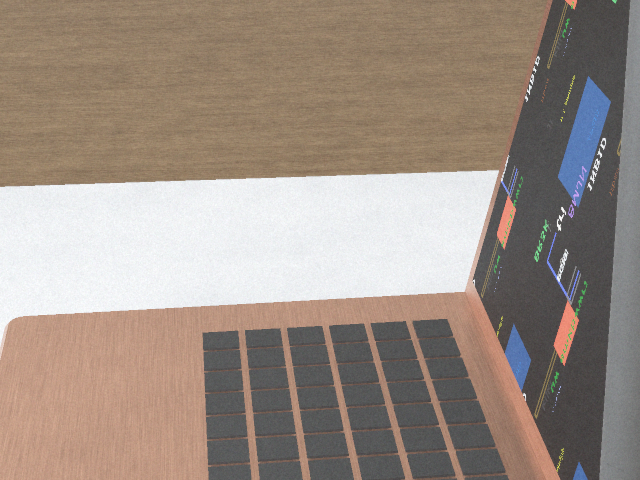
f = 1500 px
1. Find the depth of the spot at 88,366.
About 64.5 centimeters.
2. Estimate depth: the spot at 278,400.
Roughly 61.3 centimeters from the viewpoint.
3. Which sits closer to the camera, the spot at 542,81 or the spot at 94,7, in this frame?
That's the spot at 542,81.
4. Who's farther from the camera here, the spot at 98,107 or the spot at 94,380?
The spot at 98,107 is deeper.
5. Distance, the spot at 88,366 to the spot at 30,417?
Close to 4.7 centimeters.
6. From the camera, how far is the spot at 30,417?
The camera is 60.6 centimeters from the spot at 30,417.
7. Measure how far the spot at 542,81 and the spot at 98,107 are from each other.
About 252.3 centimeters, straight-line.
